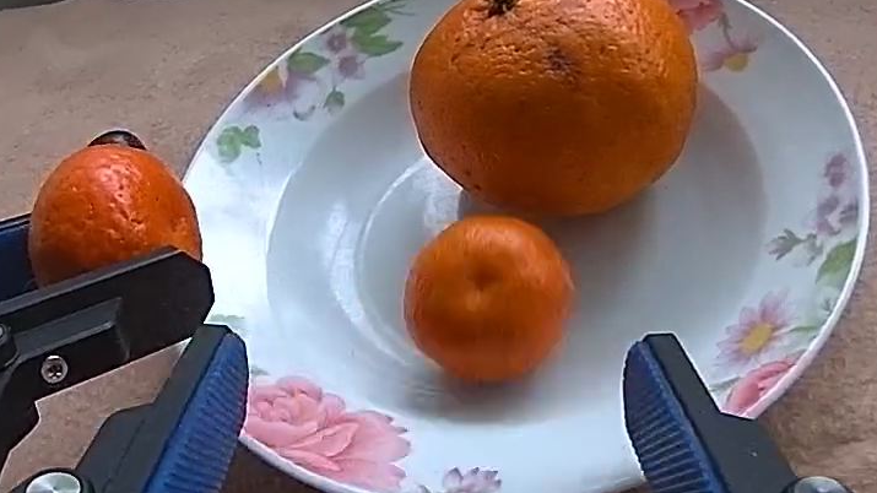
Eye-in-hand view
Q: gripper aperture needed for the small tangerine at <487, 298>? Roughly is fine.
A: 0.04m
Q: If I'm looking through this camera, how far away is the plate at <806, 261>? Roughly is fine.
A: 0.15m
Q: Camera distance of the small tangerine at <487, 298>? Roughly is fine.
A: 0.15m
